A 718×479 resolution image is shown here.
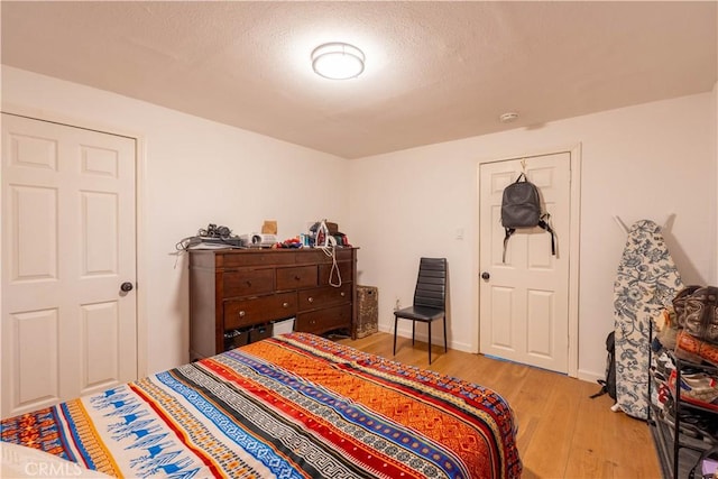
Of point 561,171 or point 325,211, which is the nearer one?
point 561,171

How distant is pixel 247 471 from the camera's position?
93cm

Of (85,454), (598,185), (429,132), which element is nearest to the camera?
(85,454)

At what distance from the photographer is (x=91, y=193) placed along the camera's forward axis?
7.87 feet

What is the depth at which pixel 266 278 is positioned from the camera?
9.75ft

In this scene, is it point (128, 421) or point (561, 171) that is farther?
point (561, 171)

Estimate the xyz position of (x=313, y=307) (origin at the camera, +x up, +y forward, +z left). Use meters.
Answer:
(-0.73, 3.44, 0.48)

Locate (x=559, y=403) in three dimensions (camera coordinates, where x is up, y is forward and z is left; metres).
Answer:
(-1.26, 2.49, -1.54)

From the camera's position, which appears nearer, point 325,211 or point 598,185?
point 598,185

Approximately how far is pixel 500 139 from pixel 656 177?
129 cm

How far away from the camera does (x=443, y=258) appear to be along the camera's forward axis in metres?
3.70

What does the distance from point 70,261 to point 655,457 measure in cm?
397

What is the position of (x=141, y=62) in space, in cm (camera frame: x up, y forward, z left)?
(111, 202, 135)

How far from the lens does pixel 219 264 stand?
262 cm

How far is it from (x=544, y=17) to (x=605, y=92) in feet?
3.96

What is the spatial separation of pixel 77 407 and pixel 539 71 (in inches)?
116

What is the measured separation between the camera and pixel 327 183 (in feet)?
14.1

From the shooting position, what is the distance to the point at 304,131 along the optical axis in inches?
133

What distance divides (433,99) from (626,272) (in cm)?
197

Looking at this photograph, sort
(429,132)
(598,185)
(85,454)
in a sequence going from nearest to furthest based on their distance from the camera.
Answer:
(85,454) < (598,185) < (429,132)

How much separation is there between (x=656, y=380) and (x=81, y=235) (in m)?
3.75

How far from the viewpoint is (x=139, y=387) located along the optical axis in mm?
1434

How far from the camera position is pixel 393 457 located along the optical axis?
99cm
